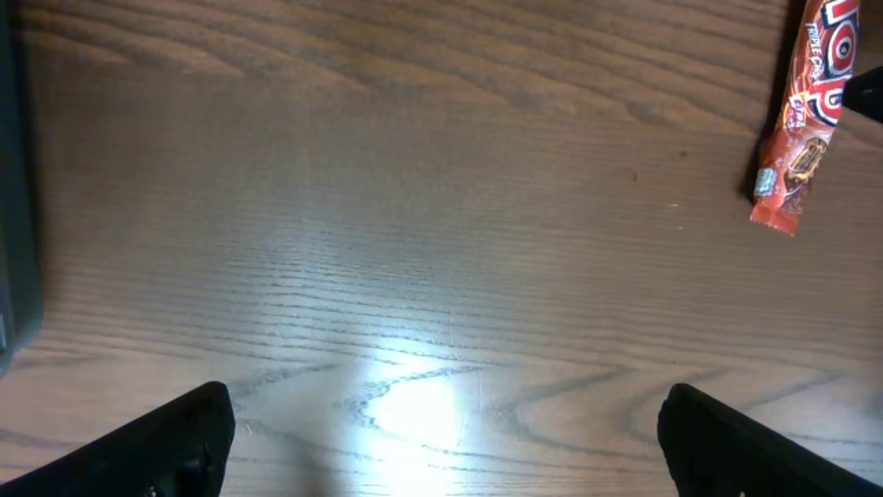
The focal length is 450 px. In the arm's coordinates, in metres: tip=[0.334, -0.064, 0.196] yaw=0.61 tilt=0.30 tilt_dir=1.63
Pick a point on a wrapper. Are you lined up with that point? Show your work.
Wrapper: pixel (822, 57)
Going straight down, the gripper lands at: (392, 238)
Offset right in the picture ≈ 0.270 m
Offset up in the picture ≈ 0.119 m
Picture right, in the arm's axes = (cos(yaw), sin(yaw)) = (cos(0.61), sin(0.61)) = (0.820, 0.573)
Picture up, in the arm's axes = (-sin(yaw), cos(yaw)) = (-0.573, 0.820)
Move = offset right × picture right + offset up × picture up = 0.270 × (0.820, 0.573) + 0.119 × (-0.573, 0.820) = (0.153, 0.252) m
New position = tip + move = (0.334, -0.064) + (0.153, 0.252) = (0.487, 0.188) m
Distance to move = √(0.153² + 0.252²) = 0.295 m
Lined up (within 0.02 m)? 0.295 ≥ 0.02, so no
